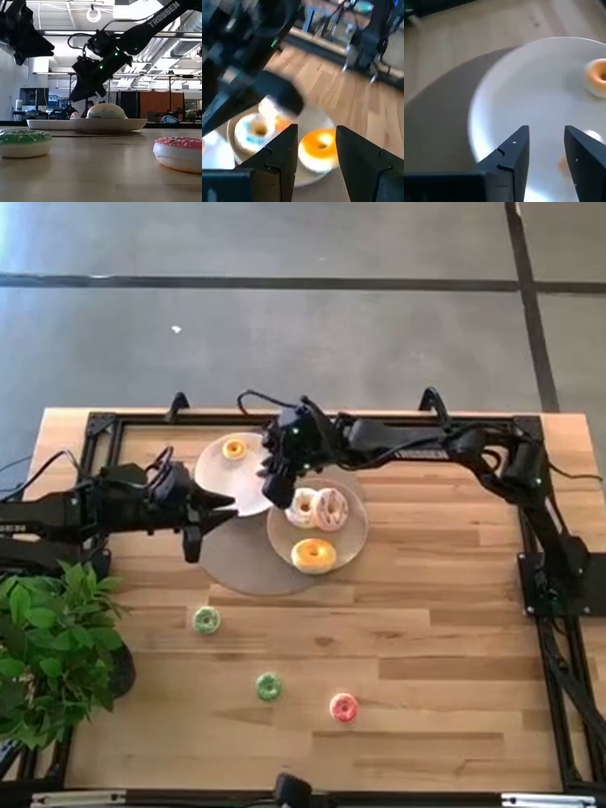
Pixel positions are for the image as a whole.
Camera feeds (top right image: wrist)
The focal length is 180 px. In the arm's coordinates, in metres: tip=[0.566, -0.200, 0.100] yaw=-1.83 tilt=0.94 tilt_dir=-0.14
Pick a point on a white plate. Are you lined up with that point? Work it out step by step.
White plate: at (535, 89)
Spot straight below the gripper: (556, 166)
Gap right in the image ~ -0.019 m
Gap up in the image ~ 0.092 m
Image right, in the arm's axes = (cos(yaw), sin(yaw)) = (cos(-1.83), sin(-1.83)) = (-0.256, -0.967)
Image up, in the arm's axes = (-sin(yaw), cos(yaw)) = (0.967, -0.256)
Move = gap right * image right + gap up * image up = -0.019 * (-0.256, -0.967) + 0.092 * (0.967, -0.256) = (0.094, -0.005) m
New position = tip + move = (0.566, -0.200) + (0.094, -0.005) = (0.660, -0.205) m
Distance to move = sqrt(0.094**2 + (-0.005)**2) = 0.094 m
Lined up (within 0.02 m)? 0.094 >= 0.02, so no
